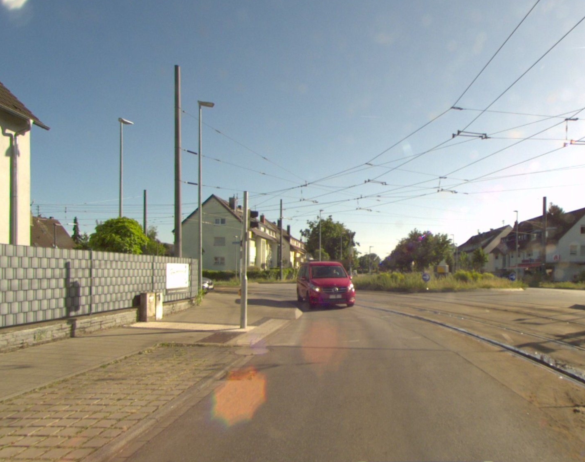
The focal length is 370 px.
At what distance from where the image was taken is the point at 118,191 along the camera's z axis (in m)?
20.0

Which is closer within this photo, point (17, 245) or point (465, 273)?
point (17, 245)

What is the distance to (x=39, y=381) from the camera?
5984mm

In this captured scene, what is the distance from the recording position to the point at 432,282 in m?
24.8

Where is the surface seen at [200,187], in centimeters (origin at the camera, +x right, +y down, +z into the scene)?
(-365, -172, 1717)

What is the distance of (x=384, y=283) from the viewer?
2604 centimetres

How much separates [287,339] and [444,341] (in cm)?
379

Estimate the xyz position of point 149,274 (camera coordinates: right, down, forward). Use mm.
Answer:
(-3948, 1333, 11680)

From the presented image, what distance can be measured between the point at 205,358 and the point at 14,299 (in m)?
3.37

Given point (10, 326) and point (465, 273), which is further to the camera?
point (465, 273)

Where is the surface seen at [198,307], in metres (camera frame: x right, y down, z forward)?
(-3.34, 2.90, 14.64)

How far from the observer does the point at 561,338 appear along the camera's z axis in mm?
7690

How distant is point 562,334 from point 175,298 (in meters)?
11.5

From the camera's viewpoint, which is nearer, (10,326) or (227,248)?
(10,326)

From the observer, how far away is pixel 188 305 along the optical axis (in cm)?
1370

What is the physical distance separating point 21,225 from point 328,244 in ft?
195

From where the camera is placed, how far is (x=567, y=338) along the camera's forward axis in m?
7.61

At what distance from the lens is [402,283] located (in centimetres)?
2509

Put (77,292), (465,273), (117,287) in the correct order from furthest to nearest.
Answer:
(465,273)
(117,287)
(77,292)

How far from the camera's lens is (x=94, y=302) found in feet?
30.9

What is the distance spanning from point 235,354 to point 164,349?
1.60 metres

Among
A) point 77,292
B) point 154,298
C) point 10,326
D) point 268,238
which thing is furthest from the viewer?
point 268,238

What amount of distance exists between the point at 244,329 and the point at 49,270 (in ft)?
13.7
